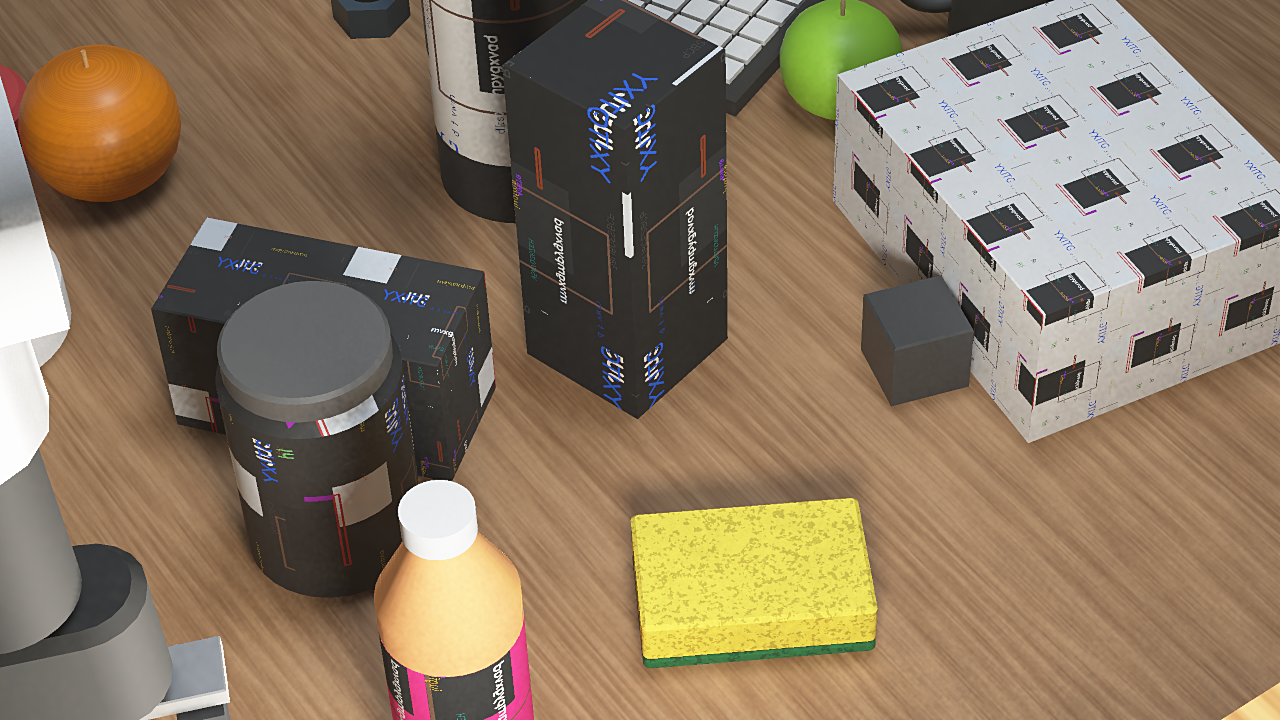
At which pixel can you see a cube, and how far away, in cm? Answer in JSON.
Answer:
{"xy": [916, 340], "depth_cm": 124.9}

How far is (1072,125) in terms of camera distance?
4.210ft

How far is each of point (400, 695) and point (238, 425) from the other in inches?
5.73

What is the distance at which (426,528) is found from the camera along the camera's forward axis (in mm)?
1008

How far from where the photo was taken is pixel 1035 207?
1243 mm

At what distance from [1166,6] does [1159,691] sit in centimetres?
48.6

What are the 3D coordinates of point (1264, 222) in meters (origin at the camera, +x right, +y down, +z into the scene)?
(0.294, -0.065, 1.231)

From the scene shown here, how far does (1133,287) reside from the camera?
121.0 cm

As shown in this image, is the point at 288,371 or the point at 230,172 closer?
the point at 288,371

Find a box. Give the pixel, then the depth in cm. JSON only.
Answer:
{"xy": [620, 199], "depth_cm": 117.3}

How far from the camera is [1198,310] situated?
4.089 feet

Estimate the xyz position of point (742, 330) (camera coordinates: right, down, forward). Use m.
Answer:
(0.052, -0.015, 1.315)

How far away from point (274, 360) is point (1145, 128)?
1.471 feet

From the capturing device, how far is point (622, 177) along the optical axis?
3.814 ft

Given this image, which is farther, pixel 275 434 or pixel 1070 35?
pixel 1070 35

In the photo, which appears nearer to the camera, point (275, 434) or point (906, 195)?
point (275, 434)

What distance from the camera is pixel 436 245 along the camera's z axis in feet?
4.478

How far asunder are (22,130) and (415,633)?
1.519 ft

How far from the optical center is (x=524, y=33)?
128.5 centimetres
